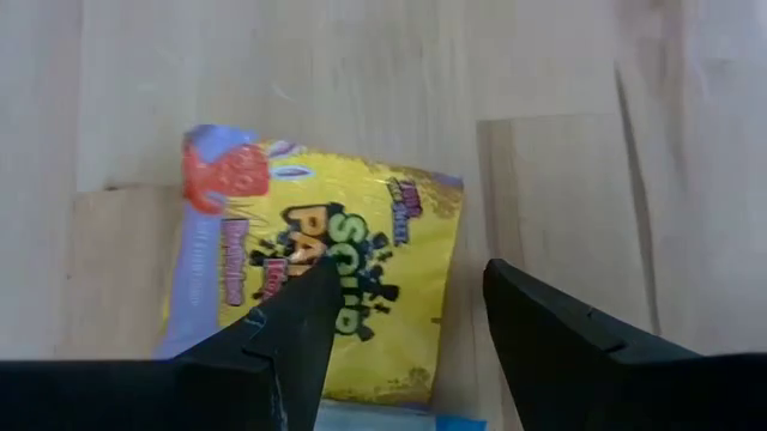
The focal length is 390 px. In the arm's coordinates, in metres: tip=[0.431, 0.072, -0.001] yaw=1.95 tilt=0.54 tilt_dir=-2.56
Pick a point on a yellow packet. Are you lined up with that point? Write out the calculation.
Yellow packet: pixel (400, 313)
Where the gripper would land: (419, 278)
Gap right in the image ≈ -0.006 m
Gap up in the image ≈ -0.009 m
Image right, in the arm's axes = (cos(yaw), sin(yaw)) = (cos(1.95), sin(1.95)) = (-0.370, 0.929)
Image up, in the arm's axes = (-sin(yaw), cos(yaw)) = (-0.929, -0.370)
Move = gap right · image right + gap up · image up = -0.006 · (-0.370, 0.929) + (-0.009) · (-0.929, -0.370) = (0.011, -0.002) m
Target = tip + move = (0.431, 0.072) + (0.011, -0.002) = (0.442, 0.070) m
Distance to move = √(0.011² + (-0.002)²) = 0.011 m
Lined up (within 0.02 m)? 0.011 < 0.02, so yes
